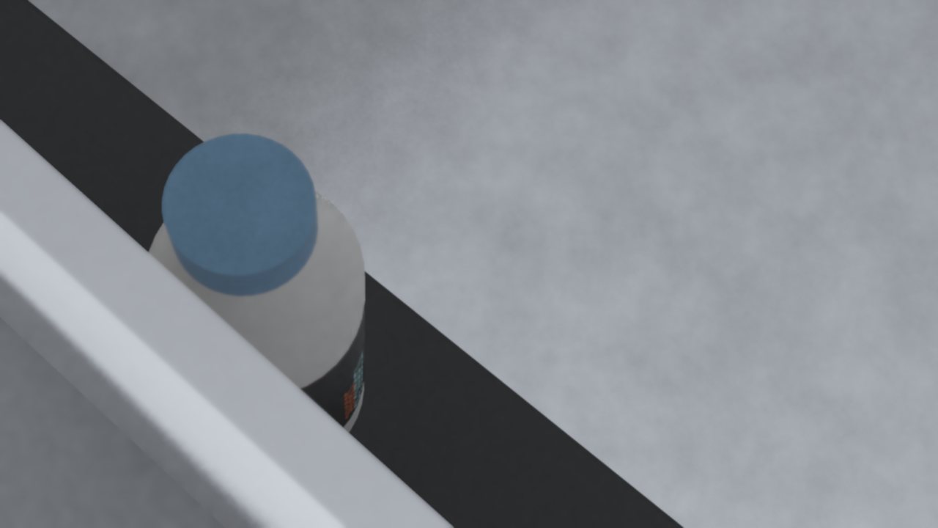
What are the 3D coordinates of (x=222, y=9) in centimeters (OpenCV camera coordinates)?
(-23.1, -23.9, 128.1)

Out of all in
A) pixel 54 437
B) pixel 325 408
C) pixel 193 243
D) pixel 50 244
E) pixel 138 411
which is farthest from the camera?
pixel 54 437

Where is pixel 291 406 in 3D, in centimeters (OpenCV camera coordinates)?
(-2.3, 1.9, 17.8)

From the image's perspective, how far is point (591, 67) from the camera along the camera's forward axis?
128.9cm

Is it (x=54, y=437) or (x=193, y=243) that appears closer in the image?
(x=193, y=243)

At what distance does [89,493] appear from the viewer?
1.266 feet

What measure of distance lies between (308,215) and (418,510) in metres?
0.10

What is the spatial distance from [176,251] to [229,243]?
0.01m

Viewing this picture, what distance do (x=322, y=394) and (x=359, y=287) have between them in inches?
1.48

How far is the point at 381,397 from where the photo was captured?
40.4 cm

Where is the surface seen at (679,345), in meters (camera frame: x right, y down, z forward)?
(0.186, 0.071, 1.204)

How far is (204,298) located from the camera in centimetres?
28.3

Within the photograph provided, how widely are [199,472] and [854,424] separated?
0.99 meters

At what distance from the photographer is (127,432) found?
0.38m

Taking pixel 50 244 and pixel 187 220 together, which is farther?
pixel 187 220

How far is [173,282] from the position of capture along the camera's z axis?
0.18 m

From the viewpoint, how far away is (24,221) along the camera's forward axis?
184 mm

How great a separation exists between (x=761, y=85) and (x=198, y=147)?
1.09m

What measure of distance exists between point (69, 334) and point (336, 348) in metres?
0.07

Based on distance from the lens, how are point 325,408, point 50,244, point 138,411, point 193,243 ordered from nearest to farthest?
point 50,244 → point 193,243 → point 138,411 → point 325,408

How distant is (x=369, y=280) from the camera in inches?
16.39

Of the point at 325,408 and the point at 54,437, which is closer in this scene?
the point at 325,408

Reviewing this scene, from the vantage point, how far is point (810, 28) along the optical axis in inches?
52.03
